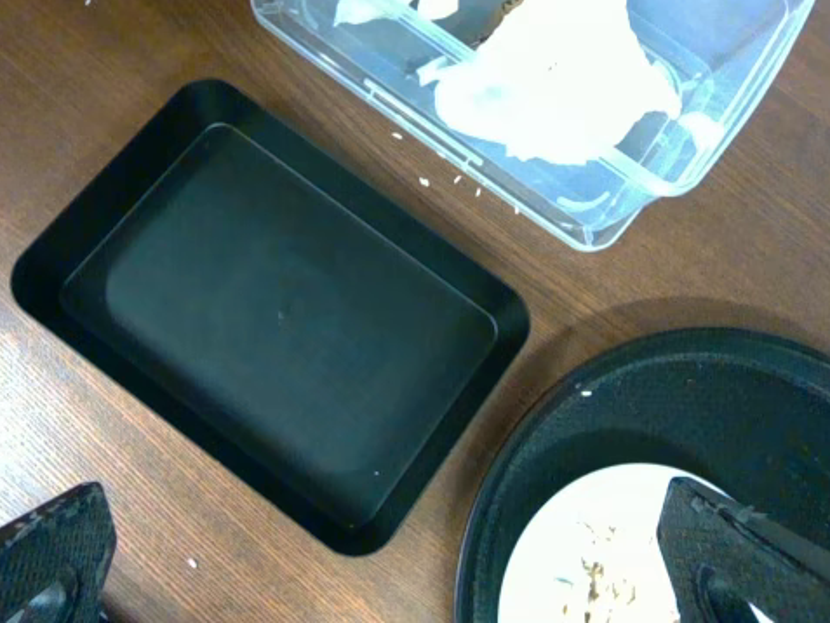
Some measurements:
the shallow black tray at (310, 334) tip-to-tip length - 0.278 m
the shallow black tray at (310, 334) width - 0.197 m
